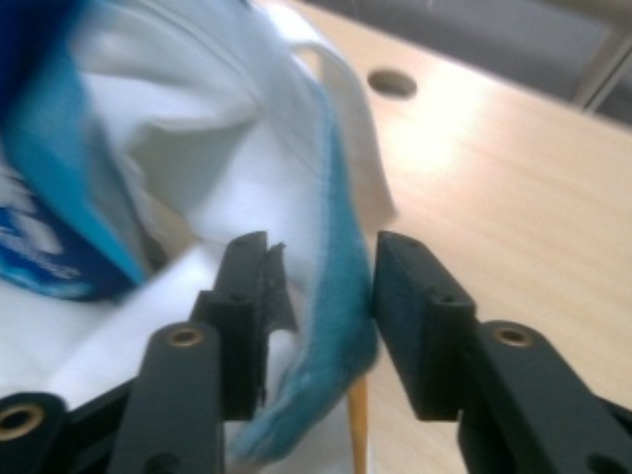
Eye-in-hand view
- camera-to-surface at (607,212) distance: 0.363 metres
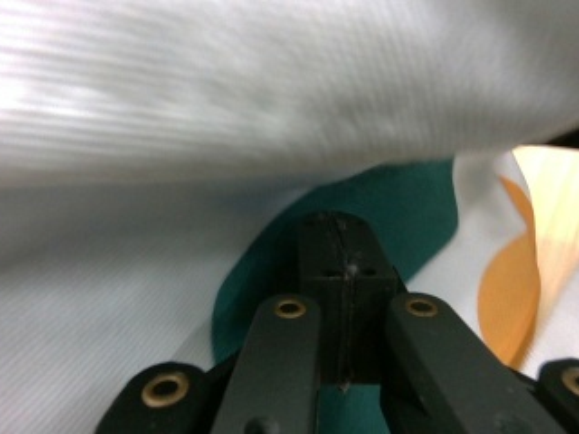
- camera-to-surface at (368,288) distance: 0.076 metres
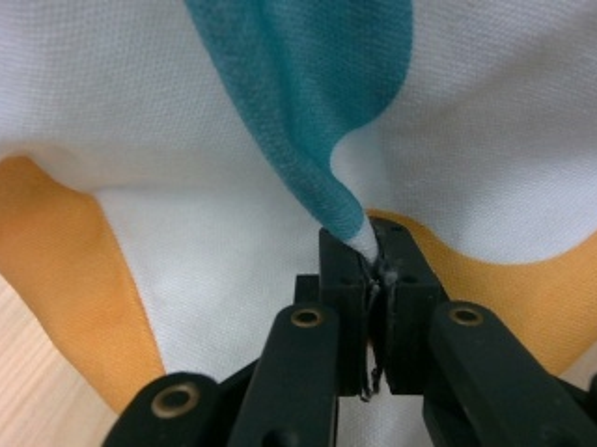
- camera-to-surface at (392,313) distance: 0.075 metres
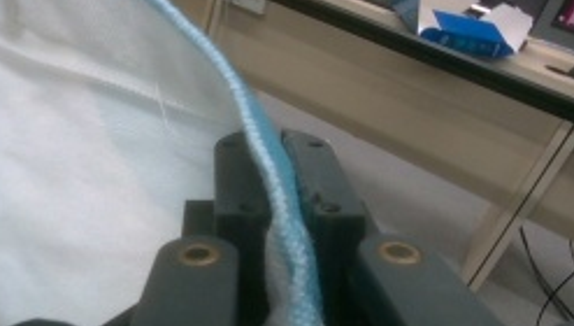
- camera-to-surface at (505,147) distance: 1.720 metres
